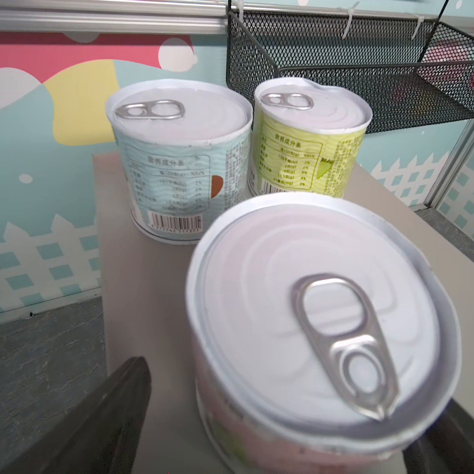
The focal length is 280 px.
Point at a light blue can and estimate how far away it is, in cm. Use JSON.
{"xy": [181, 123], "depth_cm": 14.0}
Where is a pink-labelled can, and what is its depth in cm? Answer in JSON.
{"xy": [322, 317], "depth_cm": 7.1}
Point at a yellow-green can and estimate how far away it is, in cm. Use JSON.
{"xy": [311, 119], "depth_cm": 16.4}
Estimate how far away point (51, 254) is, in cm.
47.1
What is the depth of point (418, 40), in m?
0.472
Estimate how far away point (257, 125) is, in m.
0.172
